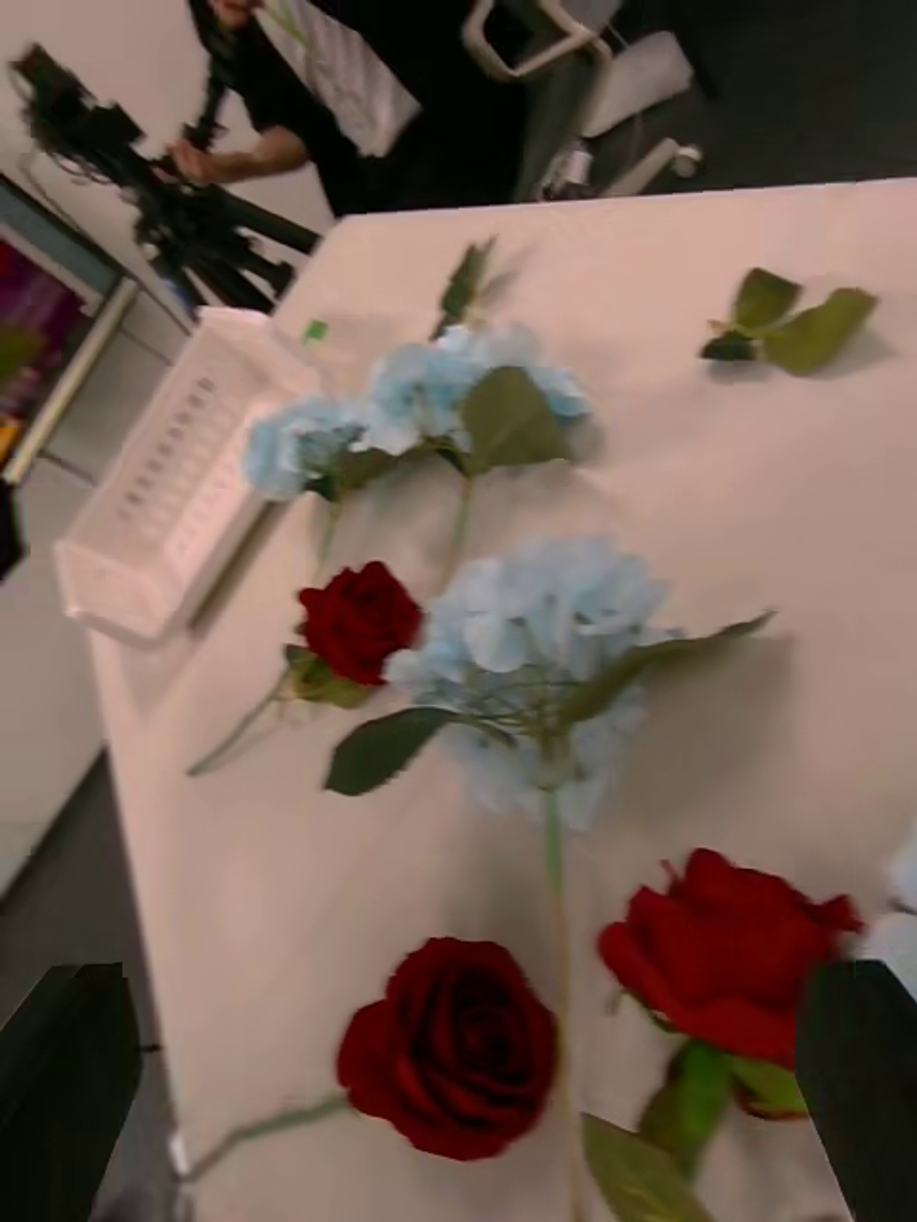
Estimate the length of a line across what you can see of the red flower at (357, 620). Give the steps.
True size: about 7.5 cm
Endpoints: (320, 658), (397, 581)
Apparent size = sqrt((397 - 320)^2 + (658 - 581)^2) = 109 px
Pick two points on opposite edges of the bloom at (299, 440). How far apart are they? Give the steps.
True size: about 6.3 cm
Endpoints: (280, 411), (323, 476)
Apparent size = sqrt((323 - 280)^2 + (476 - 411)^2) = 78 px
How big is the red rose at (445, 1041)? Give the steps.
True size: about 7.9 cm
Endpoints: (386, 989), (534, 1121)
Apparent size = sqrt((534 - 386)^2 + (1121 - 989)^2) = 198 px
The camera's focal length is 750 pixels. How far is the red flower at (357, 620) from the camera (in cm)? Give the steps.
Depth = focal length * true size / apparent size = 750 * 7.5 / 109 = 51.6 cm
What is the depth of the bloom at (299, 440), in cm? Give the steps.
Depth = focal length * true size / apparent size = 750 * 6.3 / 78 = 60.6 cm
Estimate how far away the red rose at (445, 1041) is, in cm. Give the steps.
Depth = focal length * true size / apparent size = 750 * 7.9 / 198 = 29.9 cm
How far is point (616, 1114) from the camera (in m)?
0.303
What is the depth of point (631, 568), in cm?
31.9
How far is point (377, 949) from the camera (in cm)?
43.5
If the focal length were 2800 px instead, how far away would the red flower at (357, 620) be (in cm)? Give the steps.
Depth = focal length * true size / apparent size = 2800 * 7.5 / 109 = 192.7 cm
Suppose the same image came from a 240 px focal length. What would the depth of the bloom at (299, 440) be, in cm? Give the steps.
Depth = focal length * true size / apparent size = 240 * 6.3 / 78 = 19.4 cm
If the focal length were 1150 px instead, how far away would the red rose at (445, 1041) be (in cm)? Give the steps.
Depth = focal length * true size / apparent size = 1150 * 7.9 / 198 = 45.9 cm
